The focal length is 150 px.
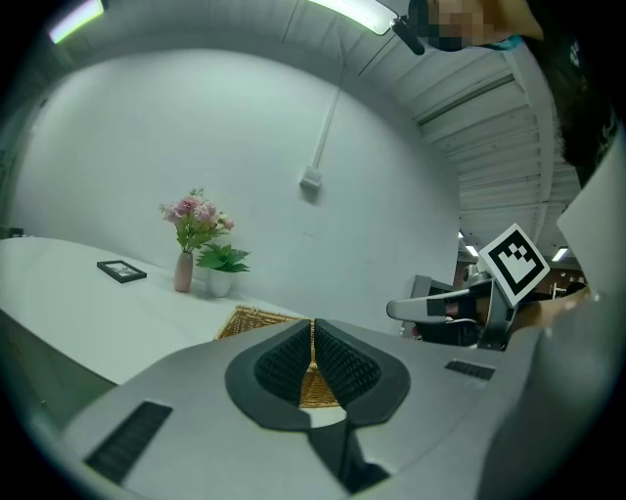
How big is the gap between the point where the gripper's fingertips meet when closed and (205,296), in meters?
0.507

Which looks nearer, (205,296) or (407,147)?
(205,296)

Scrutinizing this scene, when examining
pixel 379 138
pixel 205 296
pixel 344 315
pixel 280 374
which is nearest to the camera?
pixel 280 374

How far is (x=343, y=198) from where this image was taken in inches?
31.43

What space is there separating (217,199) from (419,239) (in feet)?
4.617

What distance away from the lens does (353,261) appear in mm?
830

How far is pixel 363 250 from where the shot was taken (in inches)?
33.68

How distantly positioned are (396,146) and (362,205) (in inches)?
28.40

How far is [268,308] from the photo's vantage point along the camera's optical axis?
0.526m

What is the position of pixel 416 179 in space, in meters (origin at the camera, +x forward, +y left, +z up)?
(1.072, -0.910, 0.615)

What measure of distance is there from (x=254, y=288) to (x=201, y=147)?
0.712 meters

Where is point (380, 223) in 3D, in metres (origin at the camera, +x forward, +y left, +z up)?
(0.904, -0.439, 0.170)

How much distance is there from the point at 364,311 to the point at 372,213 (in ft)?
2.038

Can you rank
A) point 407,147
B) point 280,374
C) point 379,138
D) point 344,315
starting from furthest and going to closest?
point 407,147, point 379,138, point 344,315, point 280,374

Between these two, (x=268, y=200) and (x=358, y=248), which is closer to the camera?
(x=268, y=200)

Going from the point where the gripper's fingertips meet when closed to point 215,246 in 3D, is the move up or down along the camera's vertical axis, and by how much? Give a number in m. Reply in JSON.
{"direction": "up", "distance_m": 0.063}

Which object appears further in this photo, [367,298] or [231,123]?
[367,298]

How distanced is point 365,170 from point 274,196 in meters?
0.612

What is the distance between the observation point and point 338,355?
7.1 cm

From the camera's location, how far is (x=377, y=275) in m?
0.904

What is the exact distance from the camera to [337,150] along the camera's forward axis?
779 mm

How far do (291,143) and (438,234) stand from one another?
60.28 inches

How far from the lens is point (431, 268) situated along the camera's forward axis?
118.0 cm

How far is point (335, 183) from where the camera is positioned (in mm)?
777

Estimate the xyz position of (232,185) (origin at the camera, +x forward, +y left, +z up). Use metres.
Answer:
(0.584, 0.356, 0.287)

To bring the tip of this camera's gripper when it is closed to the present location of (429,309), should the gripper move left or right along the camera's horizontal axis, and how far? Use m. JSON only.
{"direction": "right", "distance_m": 0.121}

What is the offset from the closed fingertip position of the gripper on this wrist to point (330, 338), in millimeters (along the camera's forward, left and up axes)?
(-29, -3, 0)
